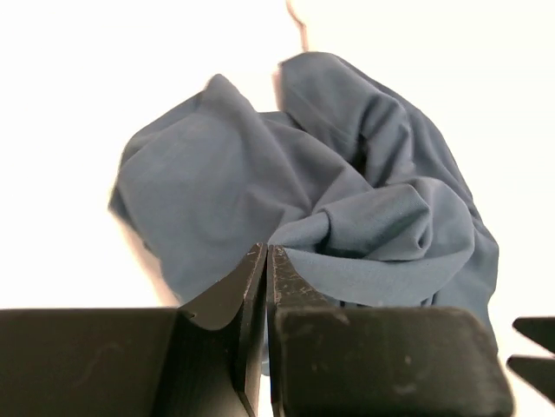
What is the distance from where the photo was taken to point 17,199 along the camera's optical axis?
24.0 centimetres

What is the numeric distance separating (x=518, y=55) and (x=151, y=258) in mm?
543

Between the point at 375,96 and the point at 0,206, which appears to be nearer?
the point at 0,206

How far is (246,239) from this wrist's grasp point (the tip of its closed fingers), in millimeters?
121

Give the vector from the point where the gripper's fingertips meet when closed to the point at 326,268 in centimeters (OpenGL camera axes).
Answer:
(3.5, -1.8, -6.1)

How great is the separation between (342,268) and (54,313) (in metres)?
0.193

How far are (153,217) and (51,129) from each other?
10.6 cm

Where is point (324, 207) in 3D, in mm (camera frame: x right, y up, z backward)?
(32, 4, -239)

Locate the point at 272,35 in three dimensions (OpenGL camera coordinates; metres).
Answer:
(-0.007, 0.179, -0.340)

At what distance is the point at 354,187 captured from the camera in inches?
10.89

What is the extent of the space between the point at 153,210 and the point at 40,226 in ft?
0.263

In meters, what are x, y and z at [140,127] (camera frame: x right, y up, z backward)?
(-0.115, 0.071, -0.278)

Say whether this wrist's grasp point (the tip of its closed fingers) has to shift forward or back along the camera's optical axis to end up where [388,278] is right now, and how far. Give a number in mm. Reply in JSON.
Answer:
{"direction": "forward", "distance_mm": 75}

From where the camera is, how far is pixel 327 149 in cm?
29.4

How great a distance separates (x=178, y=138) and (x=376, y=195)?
0.160 meters

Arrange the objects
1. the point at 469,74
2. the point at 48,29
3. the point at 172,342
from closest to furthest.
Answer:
1. the point at 172,342
2. the point at 48,29
3. the point at 469,74

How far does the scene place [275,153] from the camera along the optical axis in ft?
0.936

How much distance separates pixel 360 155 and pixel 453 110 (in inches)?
6.95

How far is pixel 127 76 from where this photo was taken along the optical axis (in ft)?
0.929

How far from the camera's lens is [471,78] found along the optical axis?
0.425m

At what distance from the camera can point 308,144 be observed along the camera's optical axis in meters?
0.297

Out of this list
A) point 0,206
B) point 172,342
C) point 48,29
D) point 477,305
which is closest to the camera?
point 172,342

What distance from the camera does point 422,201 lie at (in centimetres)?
22.6

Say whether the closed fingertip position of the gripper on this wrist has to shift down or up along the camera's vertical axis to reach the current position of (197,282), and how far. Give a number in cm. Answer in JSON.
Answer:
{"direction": "down", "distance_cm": 3.5}

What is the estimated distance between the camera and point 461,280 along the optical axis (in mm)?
307

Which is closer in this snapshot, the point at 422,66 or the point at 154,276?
the point at 154,276

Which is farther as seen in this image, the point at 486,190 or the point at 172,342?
the point at 486,190
